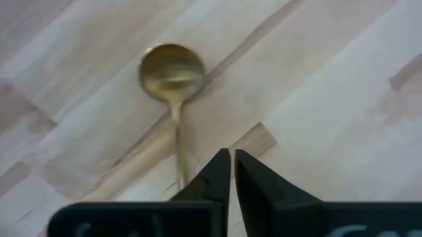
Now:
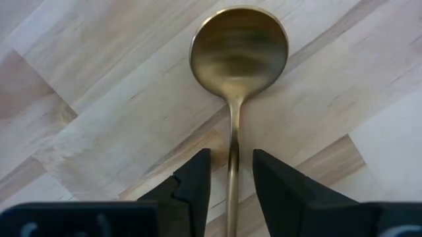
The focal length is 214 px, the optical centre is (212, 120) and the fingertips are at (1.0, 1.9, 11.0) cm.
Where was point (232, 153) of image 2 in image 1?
[178, 143]
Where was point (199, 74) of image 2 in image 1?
[147, 87]
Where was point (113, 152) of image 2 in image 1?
[86, 151]
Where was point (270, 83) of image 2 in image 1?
[198, 90]
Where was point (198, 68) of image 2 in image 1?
[146, 83]
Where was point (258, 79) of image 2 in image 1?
[189, 88]
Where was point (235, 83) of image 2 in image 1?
[174, 92]
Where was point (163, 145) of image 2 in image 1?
[126, 141]
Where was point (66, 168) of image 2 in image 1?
[50, 168]
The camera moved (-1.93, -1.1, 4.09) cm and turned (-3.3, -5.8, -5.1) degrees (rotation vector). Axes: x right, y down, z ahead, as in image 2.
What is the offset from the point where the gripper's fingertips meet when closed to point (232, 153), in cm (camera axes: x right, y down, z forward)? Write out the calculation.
In image 1: (178, 143)
Lens distortion: small
Without the rotation = (178, 143) rotated by (3.3, 5.8, 5.1) degrees = (199, 128)
Disparity in x = 199 - 232 = -33 px
Pixels from centre = 199 - 212 = -13 px
Depth = (focal length × move right - pixels from centre × move ahead) / disparity = (214 × (-1.93) - (-13) × 4.09) / (-33) = (-413.02 - (-53.17)) / (-33) = -359.85 / (-33) = 10.9 cm
Right of the camera = (x - centre x) × depth / focal length = (232 - 212) × 10.9 / 214 = 1.0 cm
Down from the camera = (y - centre y) × depth / focal length = (153 - 120) × 10.9 / 214 = 1.7 cm
From the fingertips = (right, down, depth) - fingertips = (1.0, 1.7, 10.9) - (1.0, 1.9, 11.0) = (0.0, -0.2, -0.1) cm
Would the fingertips close on that exact spot? yes
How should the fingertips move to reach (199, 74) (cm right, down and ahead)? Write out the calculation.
In image 1: (147, 87)
Lens distortion: small
Without the rotation = (147, 87) rotated by (3.3, 5.8, 5.1) degrees = (173, 71)
Disparity in x = 173 - 199 = -26 px
Pixels from centre = 173 - 212 = -39 px
Depth = (focal length × move right - pixels from centre × move ahead) / disparity = (214 × (-1.93) - (-39) × 4.09) / (-26) = (-413.02 - (-159.51)) / (-26) = -253.51 / (-26) = 9.8 cm
Right of the camera = (x - centre x) × depth / focal length = (199 - 212) × 9.8 / 214 = -0.6 cm
Down from the camera = (y - centre y) × depth / focal length = (74 - 120) × 9.8 / 214 = -2.1 cm
From the fingertips = (right, down, depth) - fingertips = (-0.6, -2.1, 9.8) - (1.0, 1.9, 11.0) = (-1.6, -4.0, -1.2) cm
Would the fingertips close on that exact spot? no
